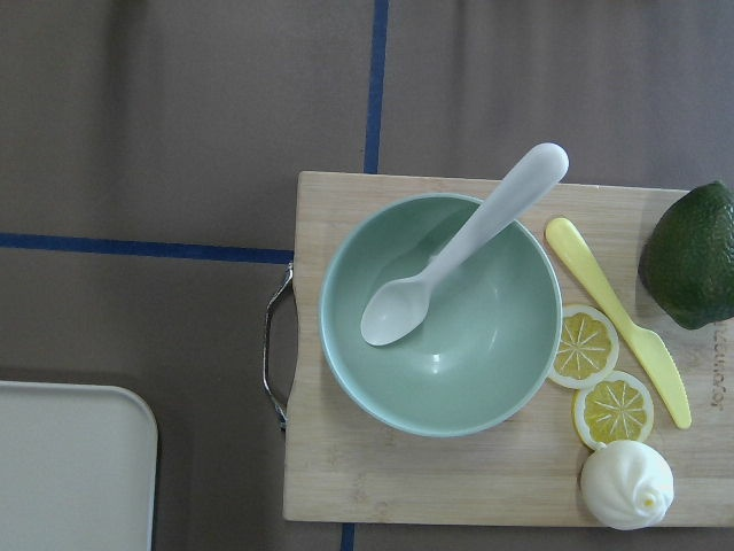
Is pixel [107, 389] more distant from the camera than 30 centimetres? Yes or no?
Yes.
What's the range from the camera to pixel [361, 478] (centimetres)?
Roughly 36.1 centimetres.
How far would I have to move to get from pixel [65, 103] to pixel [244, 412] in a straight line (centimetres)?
The distance is about 25.1 centimetres.
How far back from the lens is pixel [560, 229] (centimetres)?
About 36.9 centimetres.
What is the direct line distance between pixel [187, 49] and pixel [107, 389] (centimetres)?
About 24.5 centimetres, straight-line.
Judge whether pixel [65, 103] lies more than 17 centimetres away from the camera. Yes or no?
Yes.
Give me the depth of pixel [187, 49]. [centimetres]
Estimated at 37.7 centimetres.
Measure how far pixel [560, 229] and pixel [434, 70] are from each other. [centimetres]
I get 14.6 centimetres.
